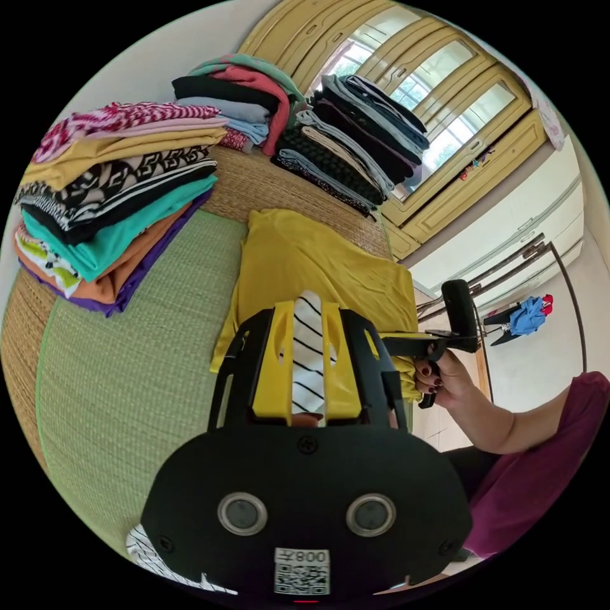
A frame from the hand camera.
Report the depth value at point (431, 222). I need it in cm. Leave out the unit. 167.2
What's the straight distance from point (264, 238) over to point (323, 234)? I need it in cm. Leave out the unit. 20.5
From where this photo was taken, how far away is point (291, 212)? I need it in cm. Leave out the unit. 54.7
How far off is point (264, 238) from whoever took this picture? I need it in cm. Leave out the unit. 46.2
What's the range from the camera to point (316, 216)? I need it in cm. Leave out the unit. 69.2
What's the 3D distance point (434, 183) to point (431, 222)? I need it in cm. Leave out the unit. 55.2
